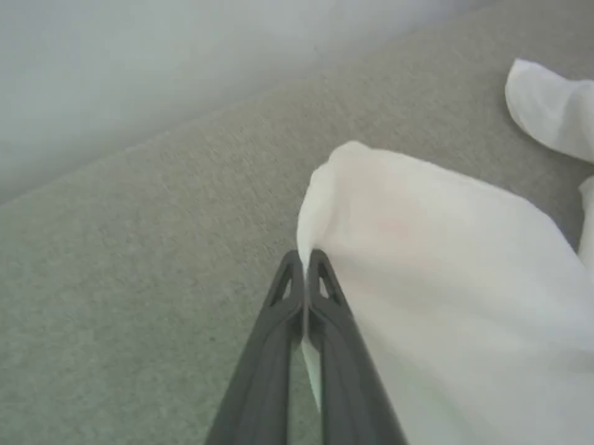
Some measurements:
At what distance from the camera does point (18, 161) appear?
approximately 28.8 cm
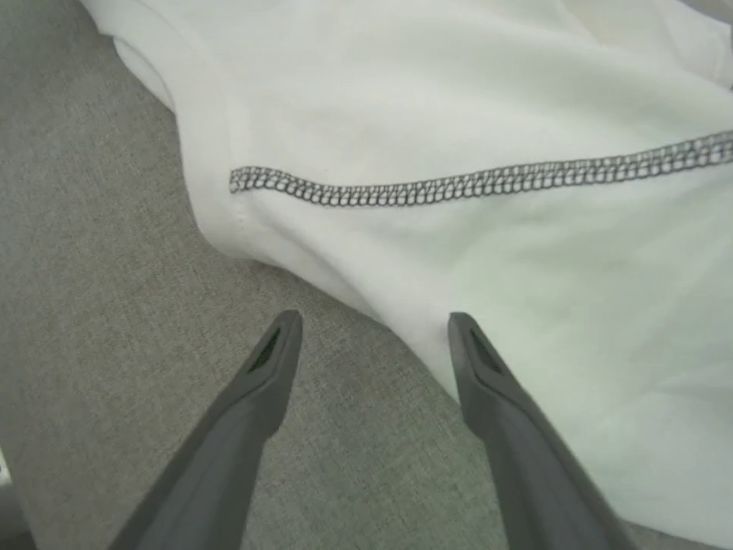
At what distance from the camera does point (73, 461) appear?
approximately 12.7 cm
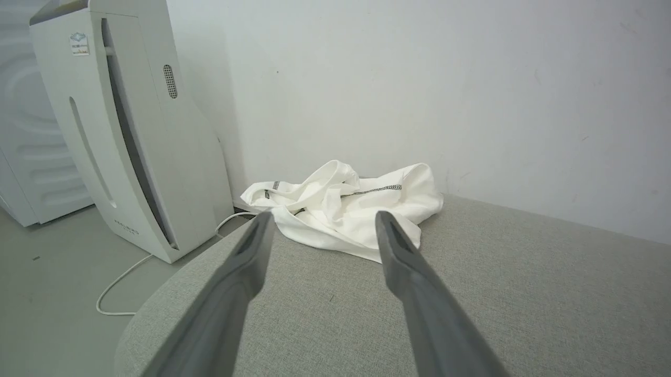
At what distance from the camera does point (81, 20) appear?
approximately 53.3 cm
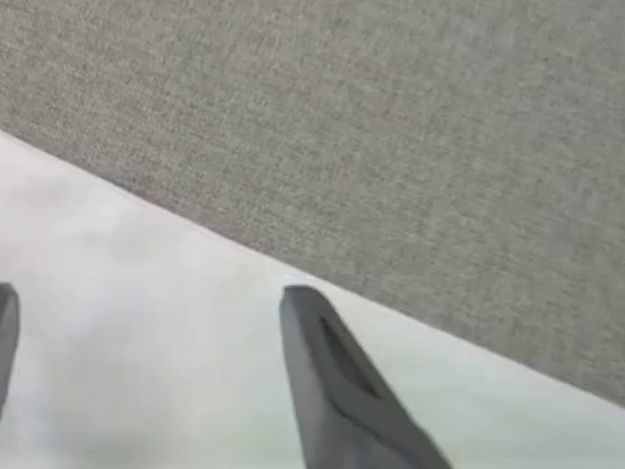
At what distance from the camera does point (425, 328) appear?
approximately 13.9 cm
